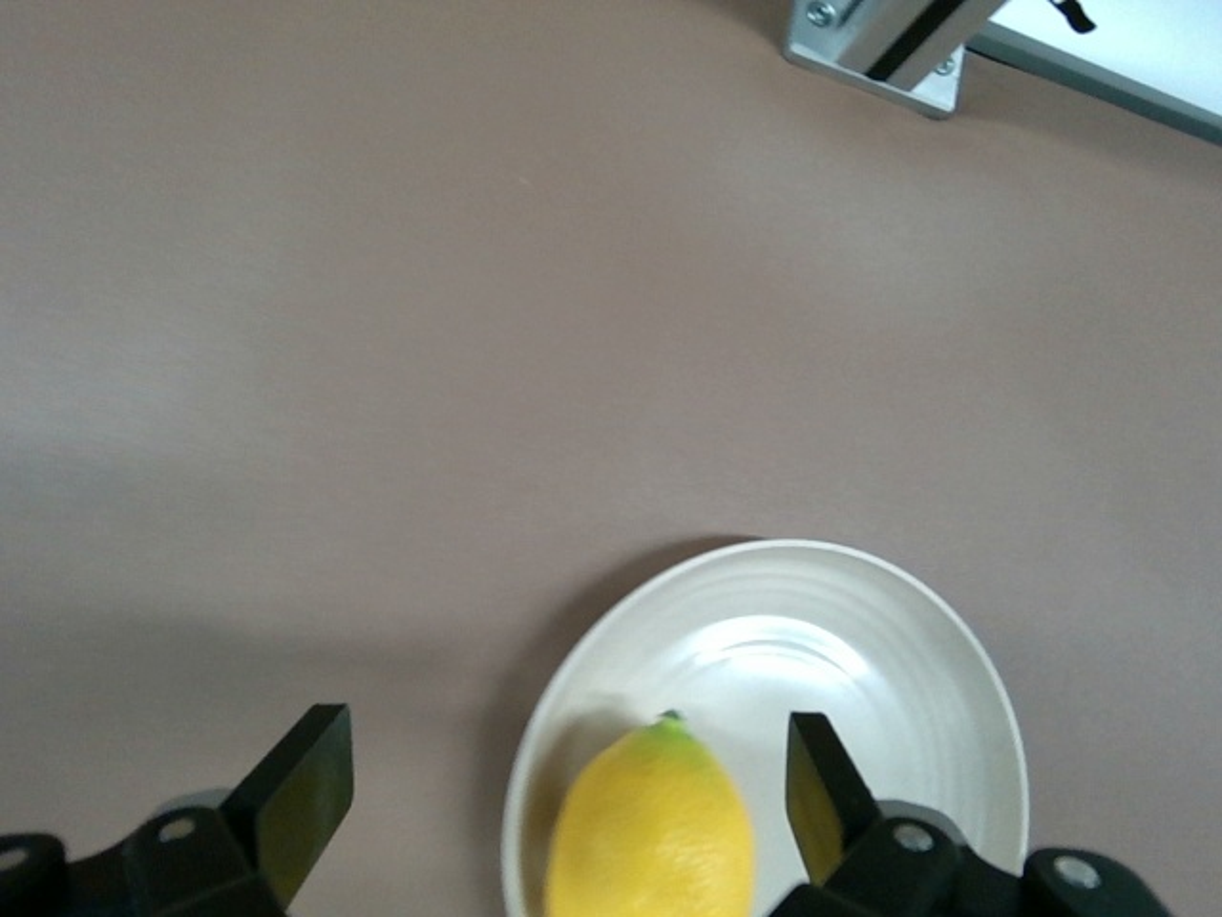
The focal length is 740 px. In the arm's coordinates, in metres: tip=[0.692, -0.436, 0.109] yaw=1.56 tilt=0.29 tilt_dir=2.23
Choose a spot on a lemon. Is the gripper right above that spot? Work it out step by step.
Lemon: at (652, 841)
Where the gripper would land: (521, 666)
Offset right in the image ≈ 0.032 m
Offset up in the image ≈ -0.044 m
Image right, in the arm's axes = (cos(yaw), sin(yaw)) = (cos(1.56), sin(1.56)) = (0.011, 1.000)
Image up, in the arm's axes = (-sin(yaw), cos(yaw)) = (-1.000, 0.011)
Move = offset right · image right + offset up · image up = 0.032 · (0.011, 1.000) + (-0.044) · (-1.000, 0.011) = (0.044, 0.032) m
Target = tip + move = (0.692, -0.436) + (0.044, 0.032) = (0.736, -0.404) m
Distance to move = √(0.044² + 0.032²) = 0.054 m
Lined up (within 0.02 m)? 0.054 ≥ 0.02, so no
